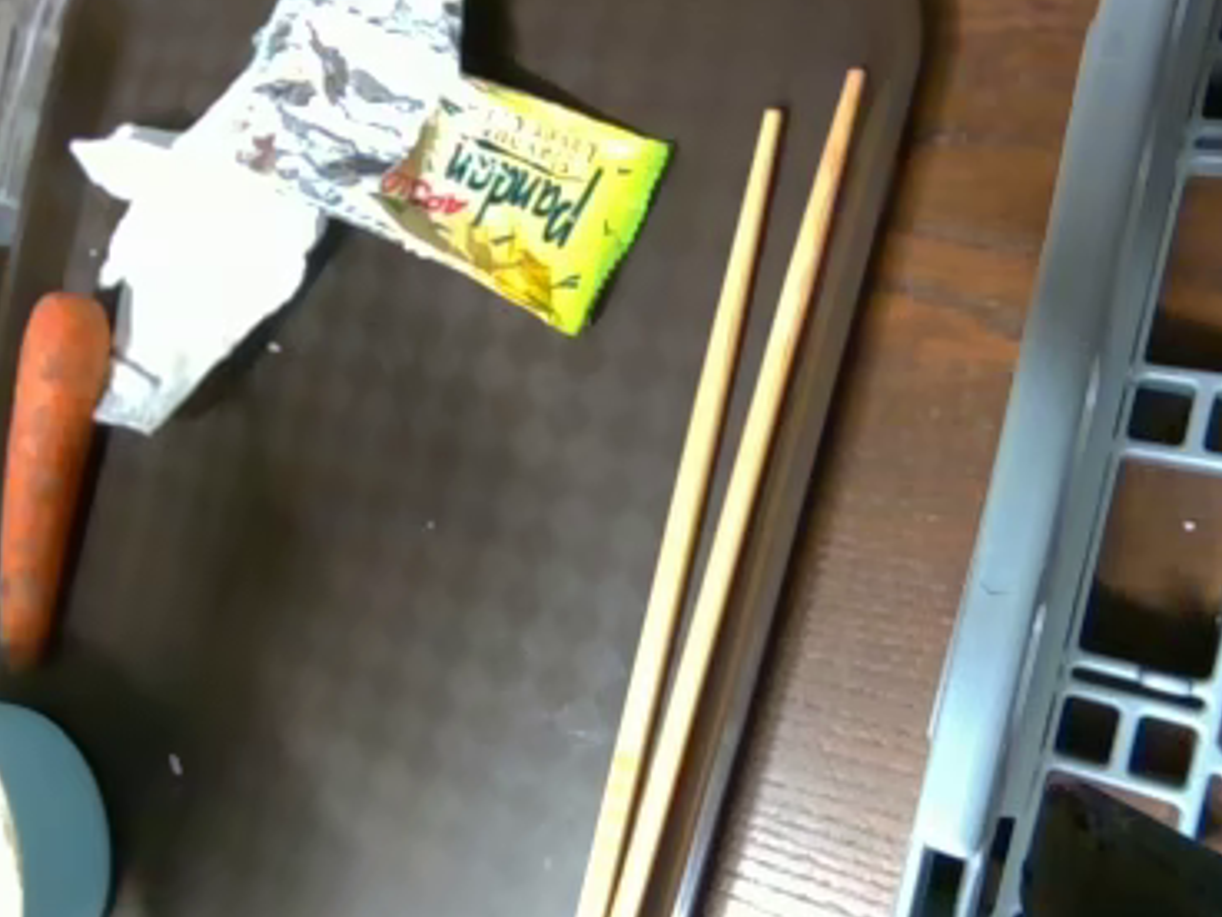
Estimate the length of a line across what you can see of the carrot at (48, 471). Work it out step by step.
True size ≈ 13.4 cm
Endpoints: (21, 666), (74, 294)
Size in pixels = √((74 − 21)² + (666 − 294)²) = 376 px
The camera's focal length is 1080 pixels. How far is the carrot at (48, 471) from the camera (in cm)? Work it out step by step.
Depth = focal length × true size / size in pixels = 1080 × 13.4 / 376 = 38.5 cm
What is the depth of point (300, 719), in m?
0.334
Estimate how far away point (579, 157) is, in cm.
29.5
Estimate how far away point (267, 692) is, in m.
0.341
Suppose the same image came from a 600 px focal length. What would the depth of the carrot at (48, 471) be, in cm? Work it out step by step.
Depth = focal length × true size / size in pixels = 600 × 13.4 / 376 = 21.4 cm
